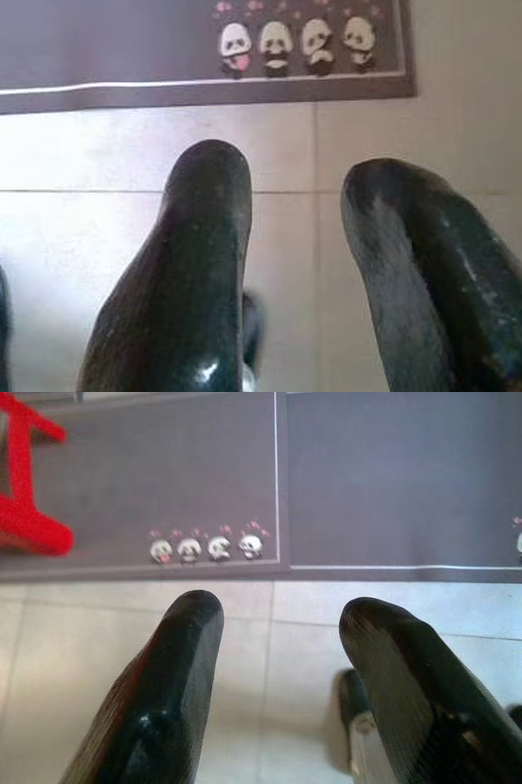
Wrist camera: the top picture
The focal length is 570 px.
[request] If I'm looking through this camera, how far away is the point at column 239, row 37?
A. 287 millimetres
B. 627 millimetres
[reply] B. 627 millimetres
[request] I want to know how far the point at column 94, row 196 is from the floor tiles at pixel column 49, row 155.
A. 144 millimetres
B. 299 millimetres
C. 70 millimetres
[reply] C. 70 millimetres
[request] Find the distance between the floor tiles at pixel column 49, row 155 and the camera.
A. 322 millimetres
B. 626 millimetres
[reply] B. 626 millimetres
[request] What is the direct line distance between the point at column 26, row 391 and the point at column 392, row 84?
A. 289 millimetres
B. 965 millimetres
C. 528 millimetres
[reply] C. 528 millimetres
